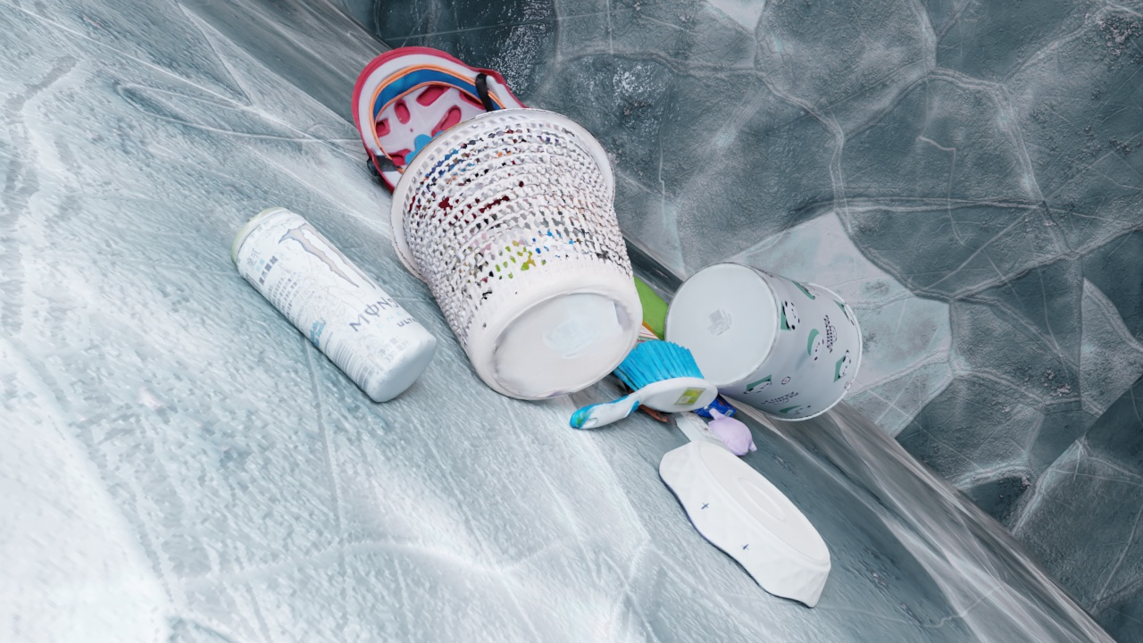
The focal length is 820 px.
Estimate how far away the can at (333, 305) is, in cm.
55.7
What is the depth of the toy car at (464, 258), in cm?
95.0
